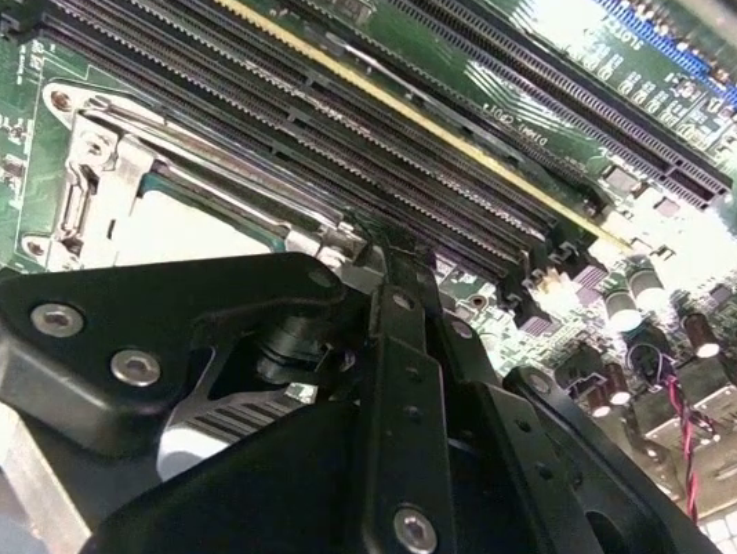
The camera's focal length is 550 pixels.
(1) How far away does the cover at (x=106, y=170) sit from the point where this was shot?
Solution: ~14.5 cm.
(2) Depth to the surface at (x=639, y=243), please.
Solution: ~14.7 cm.
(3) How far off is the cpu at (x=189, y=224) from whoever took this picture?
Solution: ~15.1 cm.
